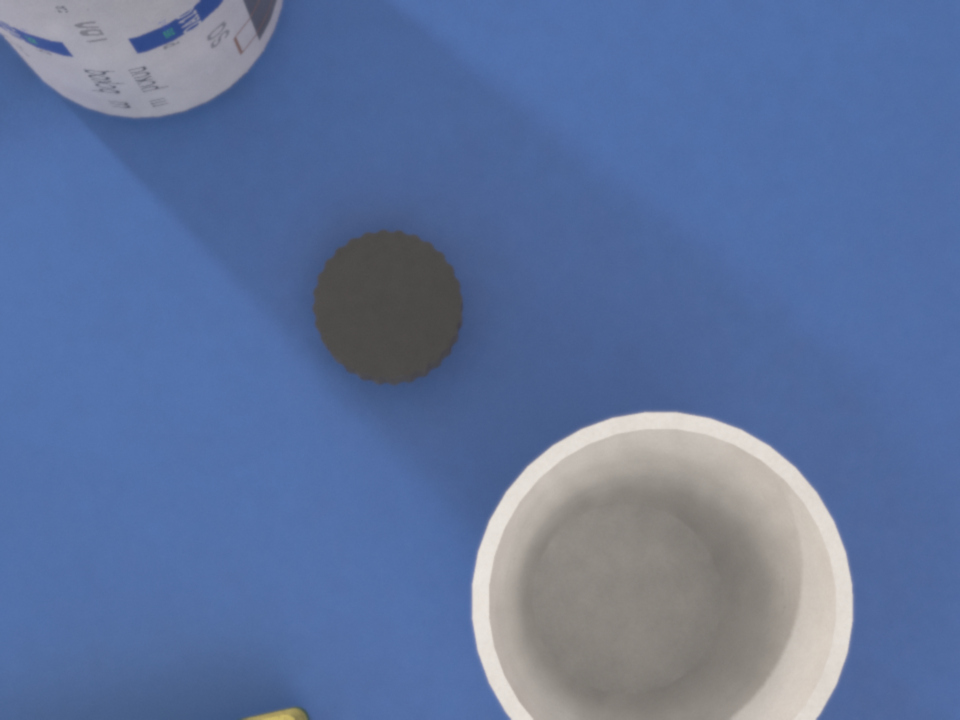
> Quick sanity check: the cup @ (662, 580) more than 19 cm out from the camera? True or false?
True.
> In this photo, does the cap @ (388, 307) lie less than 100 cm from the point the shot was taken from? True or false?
True.
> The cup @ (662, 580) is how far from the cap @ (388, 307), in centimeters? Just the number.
9
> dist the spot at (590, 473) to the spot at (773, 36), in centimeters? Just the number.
13
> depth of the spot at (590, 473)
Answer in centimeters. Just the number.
41
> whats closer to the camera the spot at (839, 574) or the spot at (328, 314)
spot at (839, 574)
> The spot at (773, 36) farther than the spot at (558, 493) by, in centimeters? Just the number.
7
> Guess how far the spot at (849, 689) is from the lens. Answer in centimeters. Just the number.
46
